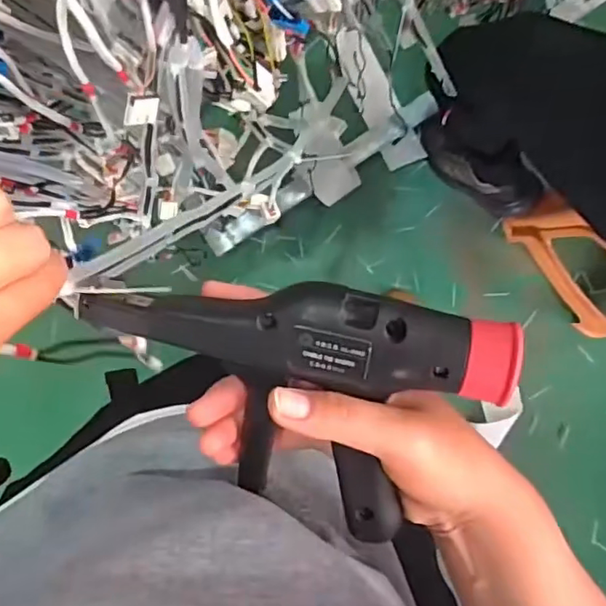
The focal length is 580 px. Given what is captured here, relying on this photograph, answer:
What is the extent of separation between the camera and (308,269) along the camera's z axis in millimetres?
1347

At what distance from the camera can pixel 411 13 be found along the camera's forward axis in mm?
672

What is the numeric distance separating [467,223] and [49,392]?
98.0cm

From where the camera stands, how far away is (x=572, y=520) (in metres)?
1.36

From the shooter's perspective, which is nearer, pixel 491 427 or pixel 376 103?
pixel 376 103

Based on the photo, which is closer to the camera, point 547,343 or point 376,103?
point 376,103

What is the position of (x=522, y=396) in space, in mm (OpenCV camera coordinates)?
(490, 208, 1327)

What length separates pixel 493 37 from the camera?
105.7 cm

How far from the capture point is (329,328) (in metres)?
0.24

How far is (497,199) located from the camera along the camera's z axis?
48.68 inches

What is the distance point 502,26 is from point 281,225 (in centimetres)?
57.5

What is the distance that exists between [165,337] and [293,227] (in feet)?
3.43

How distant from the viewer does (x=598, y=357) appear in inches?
55.53

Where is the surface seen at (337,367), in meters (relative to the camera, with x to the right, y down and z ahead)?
(0.015, 0.028, 0.252)

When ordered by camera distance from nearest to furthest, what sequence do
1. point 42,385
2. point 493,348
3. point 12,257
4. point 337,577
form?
1. point 12,257
2. point 493,348
3. point 337,577
4. point 42,385

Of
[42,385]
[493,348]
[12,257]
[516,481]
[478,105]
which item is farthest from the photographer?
[478,105]

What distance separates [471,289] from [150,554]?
123.4 cm

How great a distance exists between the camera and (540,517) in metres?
0.29

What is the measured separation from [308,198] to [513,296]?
0.52 metres

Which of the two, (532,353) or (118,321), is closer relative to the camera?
(118,321)

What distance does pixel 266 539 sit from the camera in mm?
266

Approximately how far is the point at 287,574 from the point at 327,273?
43.86 inches

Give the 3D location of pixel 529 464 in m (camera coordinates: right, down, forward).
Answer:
(0.518, 0.370, 1.363)
